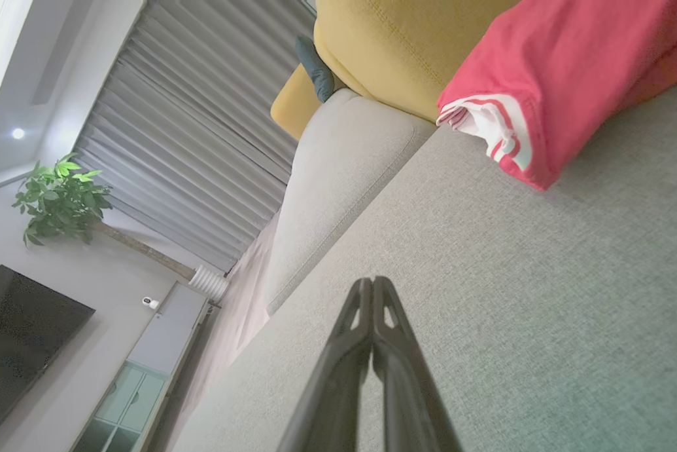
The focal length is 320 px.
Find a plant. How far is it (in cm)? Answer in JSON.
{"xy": [61, 199], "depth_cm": 274.3}
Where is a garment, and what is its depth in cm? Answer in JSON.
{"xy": [578, 73], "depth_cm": 16.9}
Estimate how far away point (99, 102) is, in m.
3.193
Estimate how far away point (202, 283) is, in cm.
345.6
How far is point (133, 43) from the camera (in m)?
3.009
